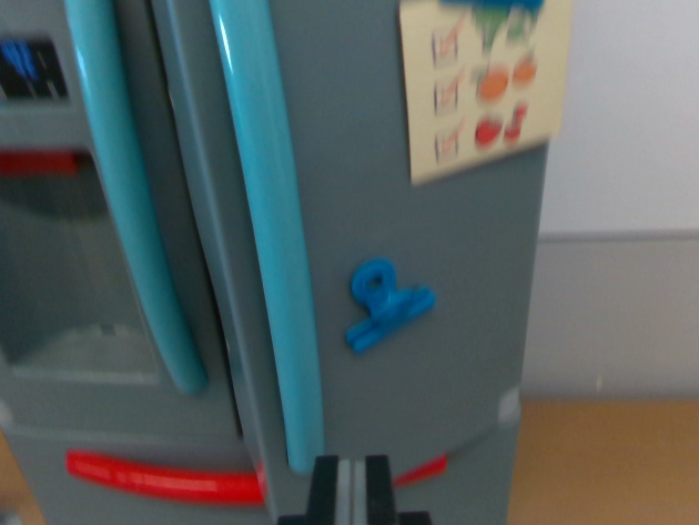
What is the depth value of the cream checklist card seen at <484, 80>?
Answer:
28.0 cm
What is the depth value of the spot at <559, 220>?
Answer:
58.6 cm
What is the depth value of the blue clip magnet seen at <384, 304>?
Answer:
30.6 cm
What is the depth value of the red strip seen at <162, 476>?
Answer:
41.5 cm
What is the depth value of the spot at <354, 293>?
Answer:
29.8 cm
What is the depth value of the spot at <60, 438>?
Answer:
43.3 cm
